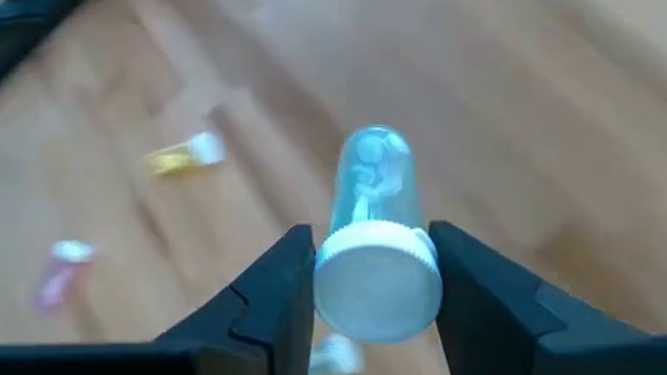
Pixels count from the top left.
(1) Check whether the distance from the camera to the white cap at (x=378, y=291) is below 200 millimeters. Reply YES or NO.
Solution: YES.
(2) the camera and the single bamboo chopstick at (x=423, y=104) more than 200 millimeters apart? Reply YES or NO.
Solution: This photo doesn't show any single bamboo chopstick.
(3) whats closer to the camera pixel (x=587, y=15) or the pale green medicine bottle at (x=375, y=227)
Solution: The pale green medicine bottle at (x=375, y=227), it seems.
